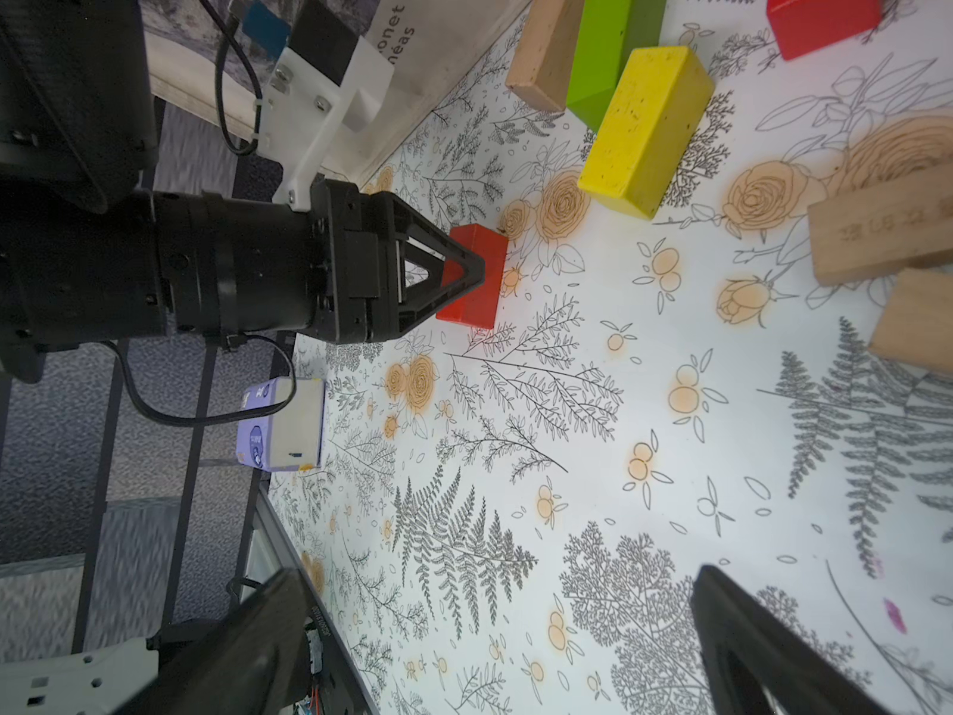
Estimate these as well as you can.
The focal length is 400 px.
Robot: what's my move to the plain block near (x=940, y=308) in my own frame, on all axes?
12.6cm right / 4.9cm up / 4.6cm forward

From the hand camera, give the yellow block near (x=662, y=95)'s vertical offset from the gripper centerline.
10.6cm up

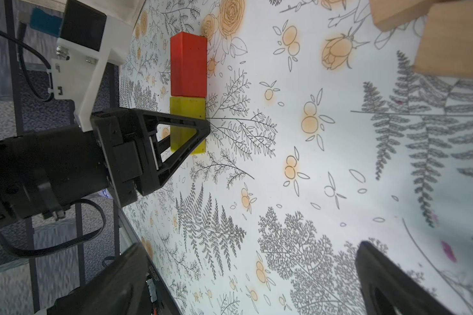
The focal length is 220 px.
Robot: what's my move to the red block near (x=188, y=45) in my own frame, on all axes?
6.3cm left / 6.2cm up / 17.0cm forward

From the hand camera, give the yellow block near (x=190, y=107)'s vertical offset from the gripper centerline.
0.6cm up

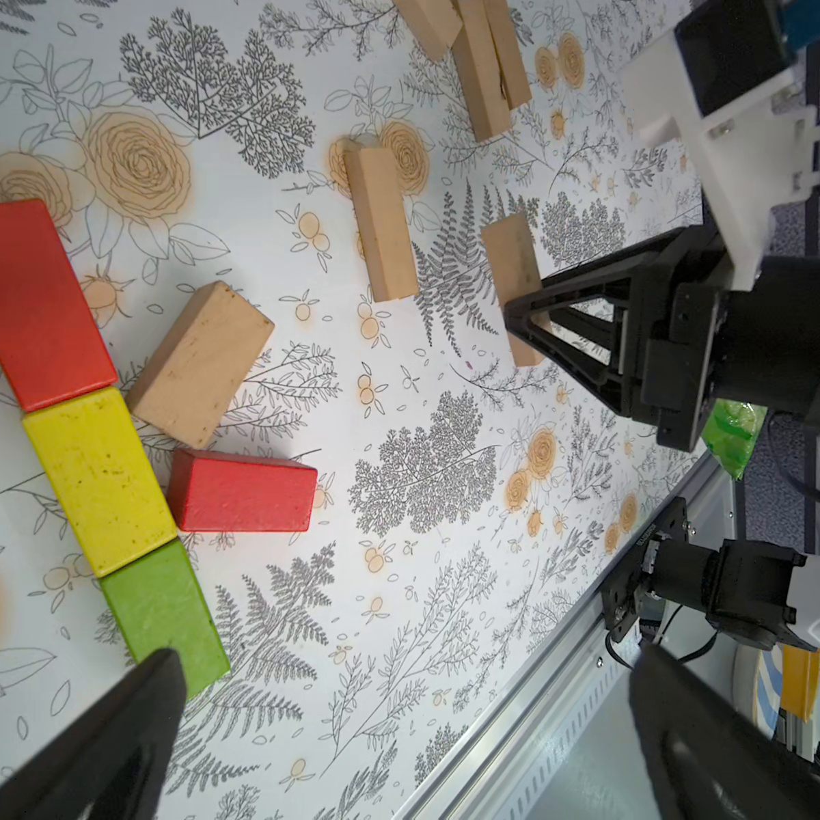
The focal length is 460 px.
Robot: what's my move to the plain wooden block near (x=182, y=394) in my own frame, on all axes?
8.4cm left / 1.2cm up / 9.9cm forward

From the hand camera, give the red block near (x=4, y=249)'s vertical offset from the gripper centerline.
6.5cm up

